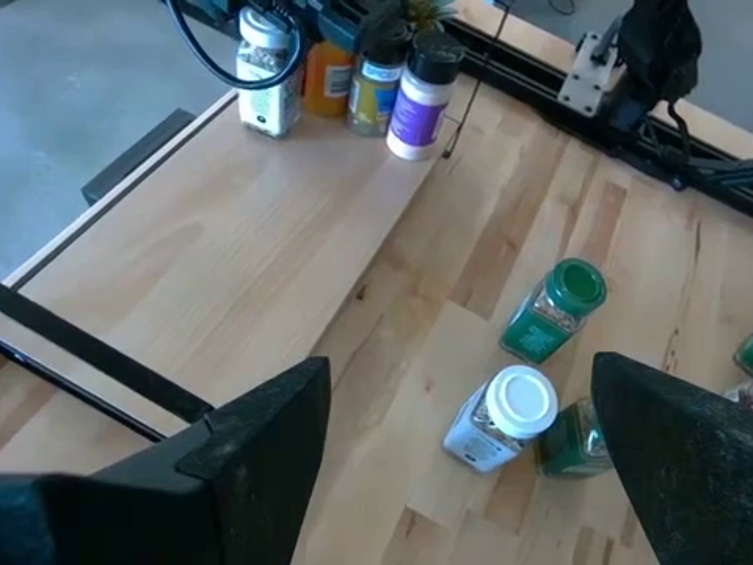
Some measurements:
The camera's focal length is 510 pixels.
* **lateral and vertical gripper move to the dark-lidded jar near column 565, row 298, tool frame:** 105 mm right and 82 mm down
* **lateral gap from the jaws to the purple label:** 7 mm left
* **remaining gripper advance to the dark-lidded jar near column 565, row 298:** 255 mm
